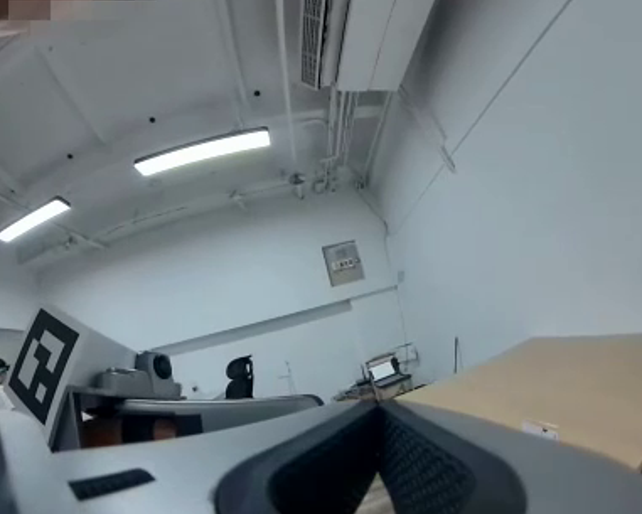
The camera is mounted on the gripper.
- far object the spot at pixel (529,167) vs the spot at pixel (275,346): spot at pixel (275,346)
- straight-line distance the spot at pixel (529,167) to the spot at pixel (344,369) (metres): 2.81
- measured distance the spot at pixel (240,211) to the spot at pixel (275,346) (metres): 1.77
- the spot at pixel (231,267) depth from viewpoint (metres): 3.21
